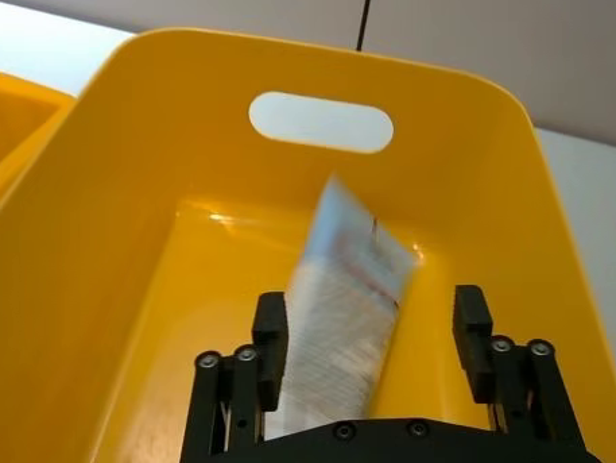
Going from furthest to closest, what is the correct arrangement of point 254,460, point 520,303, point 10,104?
point 10,104
point 520,303
point 254,460

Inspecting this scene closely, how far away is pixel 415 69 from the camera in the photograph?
0.250m

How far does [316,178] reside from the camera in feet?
1.014

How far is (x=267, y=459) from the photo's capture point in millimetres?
116

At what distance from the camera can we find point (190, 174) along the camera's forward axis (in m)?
0.316

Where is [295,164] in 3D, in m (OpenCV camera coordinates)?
(-0.006, -0.038, 0.303)

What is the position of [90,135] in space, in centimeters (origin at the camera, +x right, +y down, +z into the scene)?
(-9.1, -4.0, 23.0)

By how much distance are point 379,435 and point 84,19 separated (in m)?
0.451

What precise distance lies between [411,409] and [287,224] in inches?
5.16

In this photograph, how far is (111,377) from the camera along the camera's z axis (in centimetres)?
25.7

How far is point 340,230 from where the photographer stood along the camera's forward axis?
11.74 inches

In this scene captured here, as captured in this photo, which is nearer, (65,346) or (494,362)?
(494,362)

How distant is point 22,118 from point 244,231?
0.437ft

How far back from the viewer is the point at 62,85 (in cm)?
39.3

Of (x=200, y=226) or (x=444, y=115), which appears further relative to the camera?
(x=200, y=226)

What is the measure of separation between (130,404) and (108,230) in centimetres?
8.2

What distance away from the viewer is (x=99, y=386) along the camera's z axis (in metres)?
0.250
